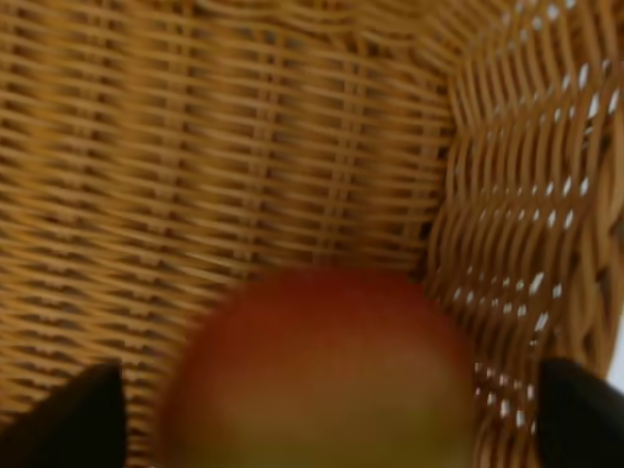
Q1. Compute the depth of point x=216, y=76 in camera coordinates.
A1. 17.3 centimetres.

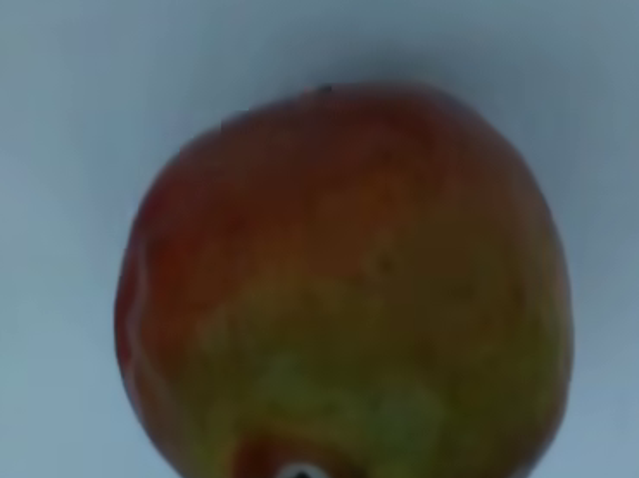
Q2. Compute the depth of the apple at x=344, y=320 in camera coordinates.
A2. 15.2 centimetres.

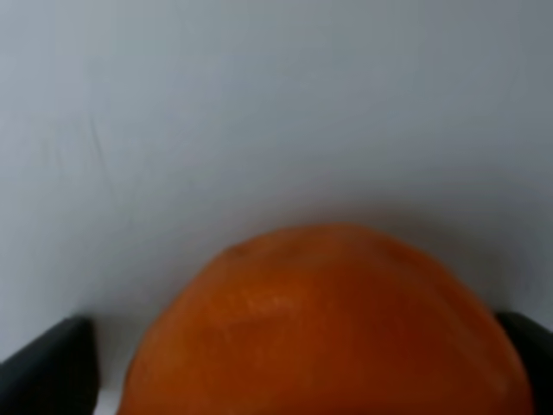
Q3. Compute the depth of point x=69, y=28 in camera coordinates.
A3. 11.1 centimetres.

